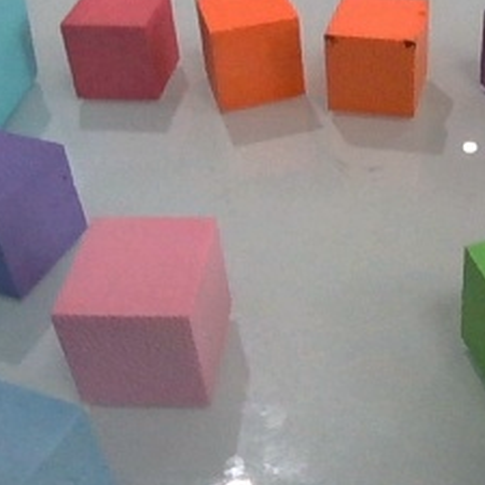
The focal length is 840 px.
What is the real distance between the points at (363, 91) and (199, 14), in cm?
13.3
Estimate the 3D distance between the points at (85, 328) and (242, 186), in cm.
18.1
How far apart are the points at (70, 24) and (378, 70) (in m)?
0.213
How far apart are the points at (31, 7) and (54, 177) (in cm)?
16.8
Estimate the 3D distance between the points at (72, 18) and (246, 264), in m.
0.232
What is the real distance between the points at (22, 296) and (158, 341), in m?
0.110
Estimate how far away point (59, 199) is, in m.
0.450
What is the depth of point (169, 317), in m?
0.351
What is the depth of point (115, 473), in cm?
33.9
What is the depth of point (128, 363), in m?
0.365
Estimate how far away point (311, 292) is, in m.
0.451
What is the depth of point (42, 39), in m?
0.585
